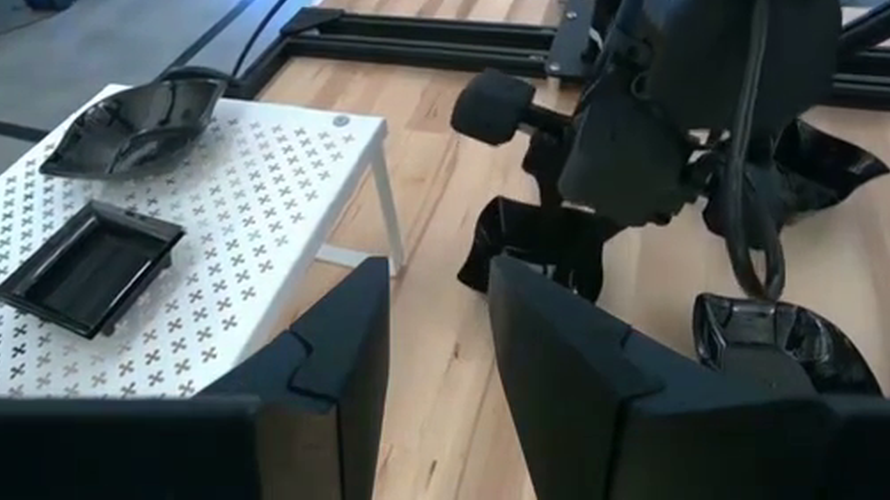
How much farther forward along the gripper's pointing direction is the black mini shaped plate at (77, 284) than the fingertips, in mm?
That'd be 134mm.

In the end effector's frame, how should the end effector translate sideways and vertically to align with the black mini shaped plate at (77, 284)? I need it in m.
The gripper should go 0.154m left and 0.076m down.

